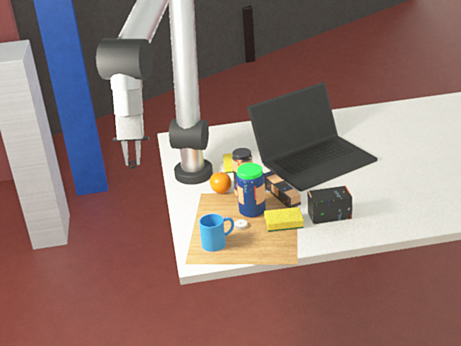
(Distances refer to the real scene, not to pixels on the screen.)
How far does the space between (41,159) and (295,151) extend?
4.402ft

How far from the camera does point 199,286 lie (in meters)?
2.986

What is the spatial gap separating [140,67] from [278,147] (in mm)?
815

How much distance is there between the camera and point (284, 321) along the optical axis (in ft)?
9.029

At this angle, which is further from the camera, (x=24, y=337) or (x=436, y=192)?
(x=24, y=337)

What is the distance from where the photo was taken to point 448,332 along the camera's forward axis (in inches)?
103.69

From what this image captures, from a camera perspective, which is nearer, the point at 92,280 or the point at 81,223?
the point at 92,280

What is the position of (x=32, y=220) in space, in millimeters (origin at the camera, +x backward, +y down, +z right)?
(-3237, 233, -961)

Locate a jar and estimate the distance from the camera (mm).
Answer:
[251, 189], 1954 mm

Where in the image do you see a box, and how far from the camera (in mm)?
(282, 190), 2058 mm

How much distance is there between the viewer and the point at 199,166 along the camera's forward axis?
220.4 cm

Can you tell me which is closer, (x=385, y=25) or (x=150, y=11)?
(x=150, y=11)

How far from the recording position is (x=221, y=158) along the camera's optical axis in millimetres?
2340

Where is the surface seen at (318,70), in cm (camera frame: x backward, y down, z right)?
(-507.4, -78.2, 67.2)

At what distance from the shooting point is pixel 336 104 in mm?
4522

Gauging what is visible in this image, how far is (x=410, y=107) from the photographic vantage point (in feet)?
8.492

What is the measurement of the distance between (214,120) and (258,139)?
2.218 meters

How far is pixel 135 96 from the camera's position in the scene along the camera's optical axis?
163.1 centimetres

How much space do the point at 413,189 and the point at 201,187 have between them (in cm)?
67.6
